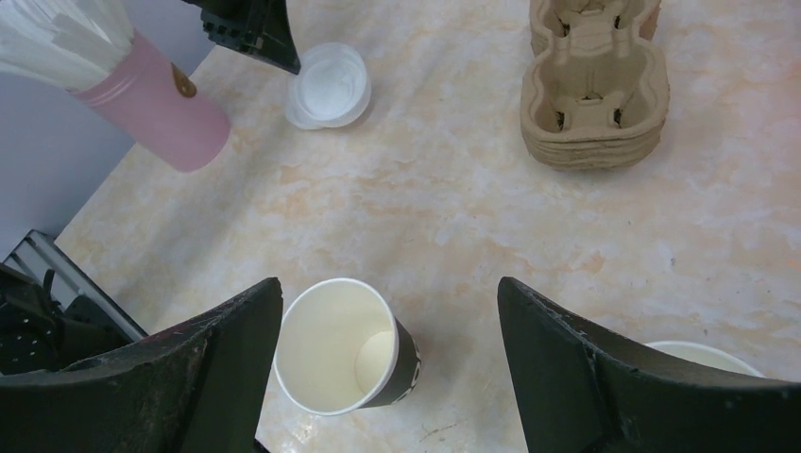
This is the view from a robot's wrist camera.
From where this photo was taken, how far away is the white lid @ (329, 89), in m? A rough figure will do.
0.47
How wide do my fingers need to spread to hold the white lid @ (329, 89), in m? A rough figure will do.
0.10
